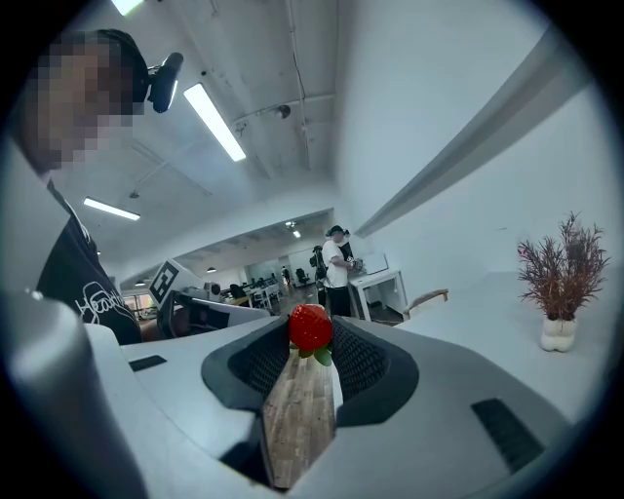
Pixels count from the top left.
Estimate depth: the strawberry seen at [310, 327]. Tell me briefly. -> Close to 0.10 meters.
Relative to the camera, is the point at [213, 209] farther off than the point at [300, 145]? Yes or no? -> Yes.
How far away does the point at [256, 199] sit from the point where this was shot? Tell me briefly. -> 2.93 meters, roughly.
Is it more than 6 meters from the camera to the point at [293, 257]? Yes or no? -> No.
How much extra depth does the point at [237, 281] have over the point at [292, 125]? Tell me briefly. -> 2.60 meters more distance.
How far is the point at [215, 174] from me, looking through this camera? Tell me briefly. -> Roughly 2.45 meters.
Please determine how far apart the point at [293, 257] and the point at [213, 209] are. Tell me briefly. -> approx 2.69 meters
